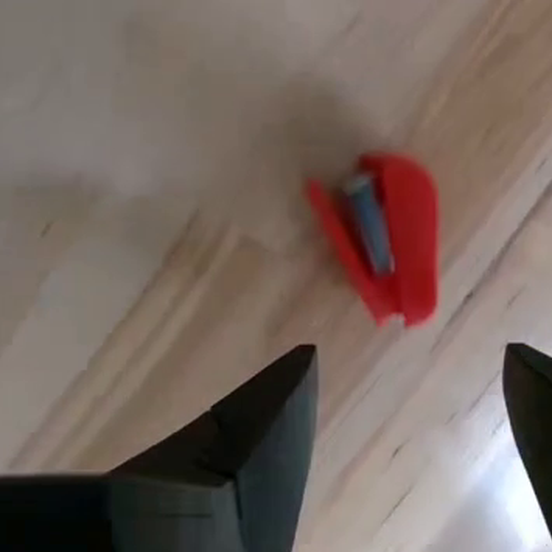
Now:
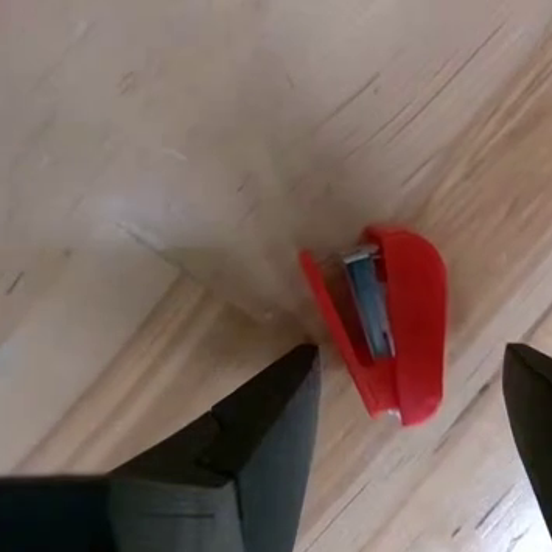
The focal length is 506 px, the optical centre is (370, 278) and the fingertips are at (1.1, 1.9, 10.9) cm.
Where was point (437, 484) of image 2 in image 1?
[436, 376]
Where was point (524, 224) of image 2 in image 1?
[502, 144]
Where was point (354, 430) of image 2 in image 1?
[363, 335]
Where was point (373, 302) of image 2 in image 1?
[375, 223]
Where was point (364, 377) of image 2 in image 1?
[369, 289]
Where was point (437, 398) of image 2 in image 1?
[433, 303]
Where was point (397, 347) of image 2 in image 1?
[396, 263]
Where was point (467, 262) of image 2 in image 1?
[453, 180]
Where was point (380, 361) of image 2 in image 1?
[382, 275]
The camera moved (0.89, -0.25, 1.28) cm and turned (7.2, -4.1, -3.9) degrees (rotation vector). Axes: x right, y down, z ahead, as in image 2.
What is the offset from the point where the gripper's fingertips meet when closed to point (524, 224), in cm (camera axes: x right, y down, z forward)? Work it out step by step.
Match in image 1: (502, 144)
Lens distortion: small
Corrected for the turn = (502, 144) rotated by (-7.2, 4.1, 3.9) degrees = (545, 218)
Disparity in x = 545 - 524 = 21 px
Pixels from centre = 545 - 370 = 175 px
Depth = (focal length × move right - pixels from centre × move ahead) / disparity = (506 × 0.89 - 175 × 1.28) / 21 = (450.34 - 224) / 21 = 226.34 / 21 = 10.8 cm
Right of the camera = (x - centre x) × depth / focal length = (524 - 370) × 10.8 / 506 = 3.3 cm
Down from the camera = (y - centre y) × depth / focal length = (224 - 278) × 10.8 / 506 = -1.2 cm
Offset = (right, down, depth) - fingertips = (3.3, -1.2, 10.8) - (1.1, 1.9, 10.9) = (2.2, -3.1, -0.1) cm
Is that point where the fingertips would close? no
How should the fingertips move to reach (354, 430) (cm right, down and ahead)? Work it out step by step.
Match in image 1: (363, 335)
Lens distortion: small
Corrected for the turn = (363, 335) rotated by (-7.2, 4.1, 3.9) degrees = (393, 401)
Disparity in x = 393 - 354 = 39 px
Pixels from centre = 393 - 370 = 23 px
Depth = (focal length × move right - pixels from centre × move ahead) / disparity = (506 × 0.89 - 23 × 1.28) / 39 = (450.34 - 29.44) / 39 = 420.9 / 39 = 10.8 cm
Right of the camera = (x - centre x) × depth / focal length = (354 - 370) × 10.8 / 506 = -0.3 cm
Down from the camera = (y - centre y) × depth / focal length = (430 - 278) × 10.8 / 506 = 3.2 cm
Offset = (right, down, depth) - fingertips = (-0.3, 3.2, 10.8) - (1.1, 1.9, 10.9) = (-1.4, 1.3, -0.1) cm
Is that point where the fingertips would close? maybe
